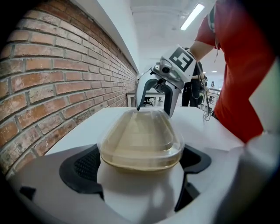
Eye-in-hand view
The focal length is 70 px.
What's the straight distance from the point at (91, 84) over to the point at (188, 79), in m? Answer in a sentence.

The point at (91, 84) and the point at (188, 79) sit about 0.538 m from each other.

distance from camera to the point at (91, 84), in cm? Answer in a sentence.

From the lens, the point at (91, 84) is about 38.4 cm away.

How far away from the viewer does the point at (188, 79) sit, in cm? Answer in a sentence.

The distance from the camera to the point at (188, 79) is 13.8 cm.

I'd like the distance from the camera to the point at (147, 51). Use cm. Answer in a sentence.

Measured from the camera, the point at (147, 51) is 235.1 cm away.

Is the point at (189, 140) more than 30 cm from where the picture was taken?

no

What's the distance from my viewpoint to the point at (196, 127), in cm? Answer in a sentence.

Measured from the camera, the point at (196, 127) is 18.8 cm away.

